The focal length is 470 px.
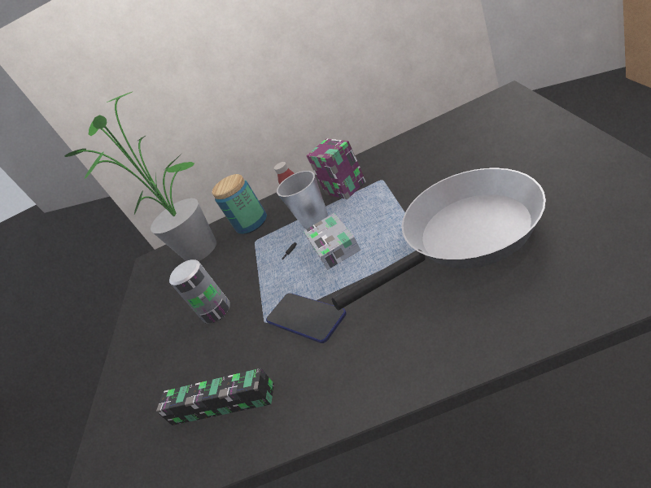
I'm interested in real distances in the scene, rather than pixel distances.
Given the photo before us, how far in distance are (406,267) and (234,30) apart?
0.760m

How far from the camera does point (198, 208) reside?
111.2 centimetres

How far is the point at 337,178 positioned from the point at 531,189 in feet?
1.344

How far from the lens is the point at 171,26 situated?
112.8cm

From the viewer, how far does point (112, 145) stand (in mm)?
1264

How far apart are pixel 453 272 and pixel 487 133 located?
42.5cm

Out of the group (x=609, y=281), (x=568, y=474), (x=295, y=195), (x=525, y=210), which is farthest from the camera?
(x=568, y=474)

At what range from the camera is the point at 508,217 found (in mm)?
822

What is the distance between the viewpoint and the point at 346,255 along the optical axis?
921mm

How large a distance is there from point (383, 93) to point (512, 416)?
3.457 feet

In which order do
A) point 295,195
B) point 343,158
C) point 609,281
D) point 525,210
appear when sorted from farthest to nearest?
1. point 343,158
2. point 295,195
3. point 525,210
4. point 609,281

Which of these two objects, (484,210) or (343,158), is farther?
(343,158)

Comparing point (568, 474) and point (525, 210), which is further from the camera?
point (568, 474)

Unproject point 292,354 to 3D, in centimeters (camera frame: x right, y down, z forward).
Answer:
(-5.5, 18.5, 79.5)

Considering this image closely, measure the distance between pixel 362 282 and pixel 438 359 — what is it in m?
0.166

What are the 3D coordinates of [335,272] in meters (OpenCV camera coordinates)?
(0.019, 0.054, 0.909)

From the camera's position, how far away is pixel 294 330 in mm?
823

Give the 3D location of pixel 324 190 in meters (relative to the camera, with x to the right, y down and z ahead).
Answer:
(-0.003, -0.127, 1.134)

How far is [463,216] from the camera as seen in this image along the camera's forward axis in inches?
34.31

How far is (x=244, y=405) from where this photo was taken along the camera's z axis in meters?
0.738

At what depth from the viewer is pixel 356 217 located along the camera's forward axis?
1.017m

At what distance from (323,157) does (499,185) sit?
1.220ft
